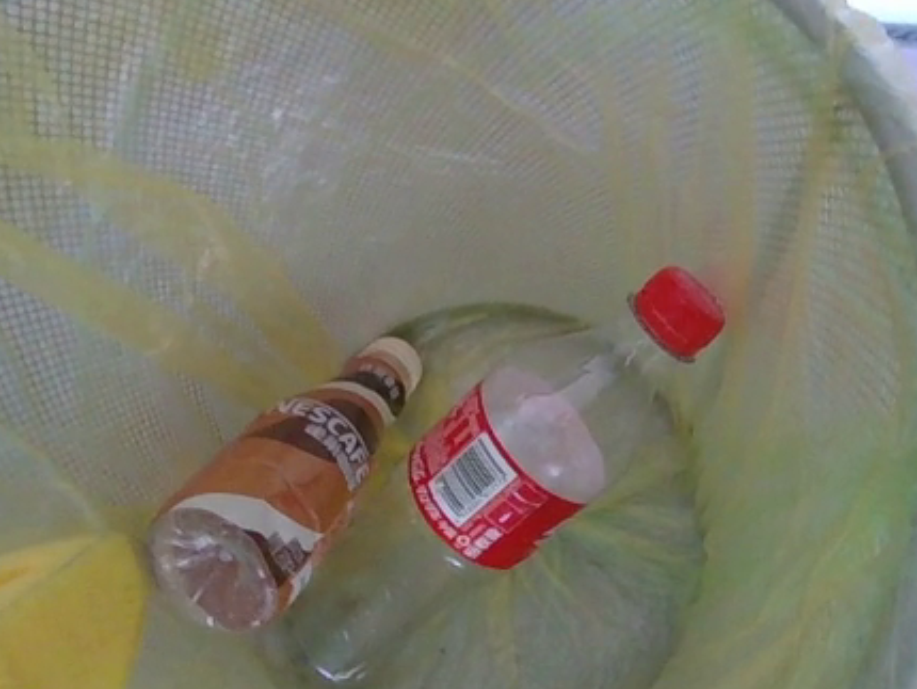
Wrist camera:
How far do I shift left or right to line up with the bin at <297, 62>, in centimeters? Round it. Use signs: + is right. -8
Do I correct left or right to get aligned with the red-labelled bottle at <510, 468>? left
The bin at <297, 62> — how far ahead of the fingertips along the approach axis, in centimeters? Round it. 21
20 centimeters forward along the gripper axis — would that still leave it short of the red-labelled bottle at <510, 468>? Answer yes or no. no
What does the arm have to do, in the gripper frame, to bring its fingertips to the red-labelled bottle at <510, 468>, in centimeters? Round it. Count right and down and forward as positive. [-1, 12, 16]
